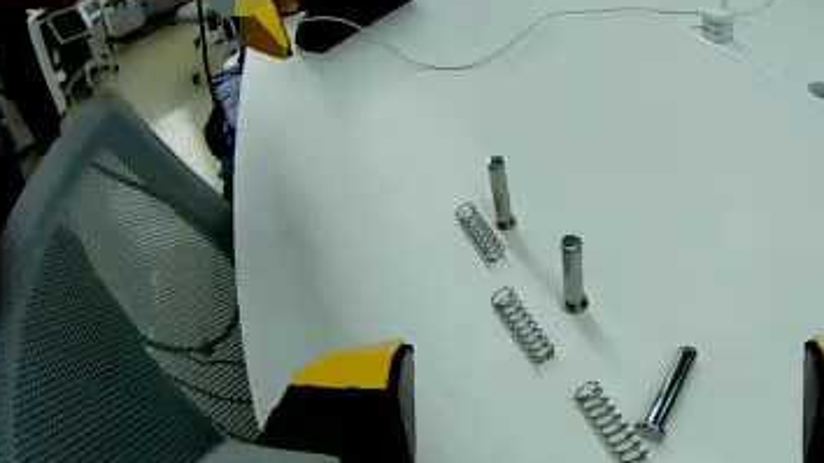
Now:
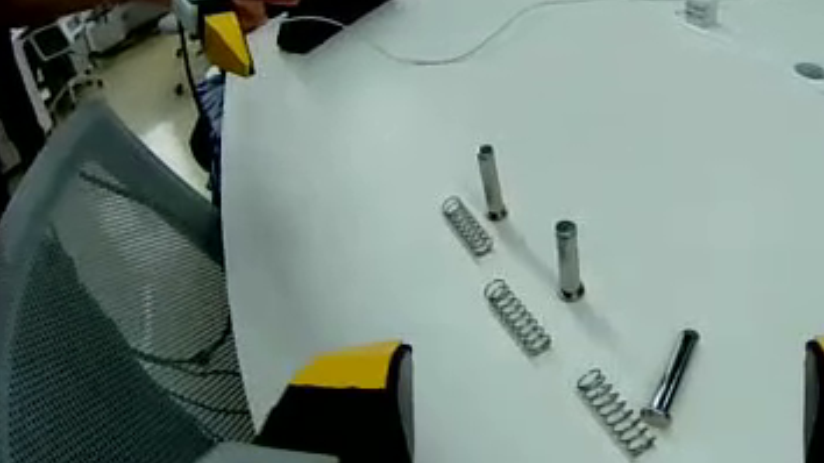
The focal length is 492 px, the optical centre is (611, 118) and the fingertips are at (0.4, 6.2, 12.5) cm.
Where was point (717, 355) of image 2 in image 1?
[714, 371]
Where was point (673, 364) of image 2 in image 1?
[671, 379]
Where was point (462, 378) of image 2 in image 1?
[466, 383]
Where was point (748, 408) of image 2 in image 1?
[742, 423]
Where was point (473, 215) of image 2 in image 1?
[486, 221]
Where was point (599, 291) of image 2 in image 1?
[601, 305]
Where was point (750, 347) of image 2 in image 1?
[748, 363]
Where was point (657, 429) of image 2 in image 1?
[651, 442]
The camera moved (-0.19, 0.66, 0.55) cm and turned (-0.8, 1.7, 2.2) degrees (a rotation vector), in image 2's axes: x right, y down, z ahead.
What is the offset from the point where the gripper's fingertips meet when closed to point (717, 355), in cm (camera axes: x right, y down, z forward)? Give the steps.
Same point in image 1: (714, 371)
Lens distortion: too large to triangulate
Depth by eye: about 25.0 cm
Right of the camera: about 6.0 cm
Down from the camera: about 13.3 cm
Offset = (right, down, depth) - fingertips = (6.0, 13.3, 25.0) - (0.4, 6.2, 12.5) = (5.6, 7.1, 12.5) cm
Between the fingers? no
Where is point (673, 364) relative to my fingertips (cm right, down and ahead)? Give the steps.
Same point in image 1: (671, 379)
Lens distortion: too large to triangulate
Depth by eye: about 23.9 cm
Right of the camera: about 3.4 cm
Down from the camera: about 13.2 cm
Offset = (right, down, depth) - fingertips = (3.4, 13.2, 23.9) - (0.4, 6.2, 12.5) = (3.0, 7.0, 11.4) cm
Between the fingers? no
